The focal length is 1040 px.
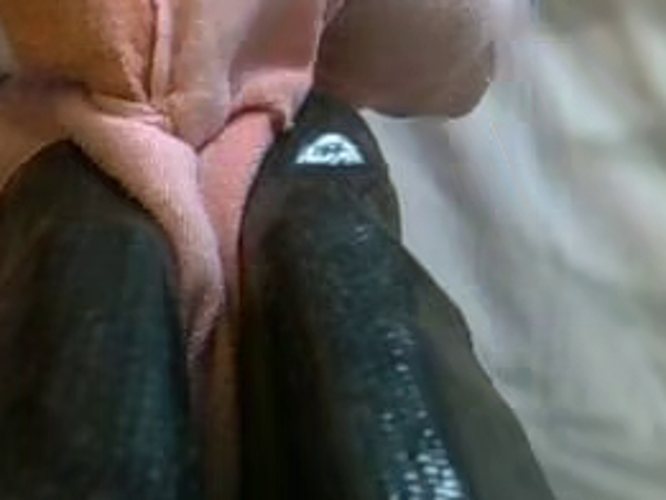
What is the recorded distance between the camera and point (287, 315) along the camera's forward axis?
6.6 cm

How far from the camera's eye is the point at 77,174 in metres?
0.076

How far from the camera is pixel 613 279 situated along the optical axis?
0.279m

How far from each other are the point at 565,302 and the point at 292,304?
21.2cm

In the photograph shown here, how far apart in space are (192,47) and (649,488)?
0.203 meters

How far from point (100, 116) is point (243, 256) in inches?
0.64

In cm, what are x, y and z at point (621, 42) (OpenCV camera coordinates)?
(8.5, -6.3, 31.7)

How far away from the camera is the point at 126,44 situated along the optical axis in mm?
79

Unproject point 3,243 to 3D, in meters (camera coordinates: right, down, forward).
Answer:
(-0.025, 0.000, 0.074)

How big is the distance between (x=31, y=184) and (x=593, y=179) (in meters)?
0.235

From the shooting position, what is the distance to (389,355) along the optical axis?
0.208ft

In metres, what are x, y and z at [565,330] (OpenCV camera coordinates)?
(0.054, 0.019, 0.264)

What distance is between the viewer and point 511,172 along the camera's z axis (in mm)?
280

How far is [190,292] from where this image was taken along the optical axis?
0.235ft

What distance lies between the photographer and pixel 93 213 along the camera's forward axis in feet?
0.231

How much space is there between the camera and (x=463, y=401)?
64mm
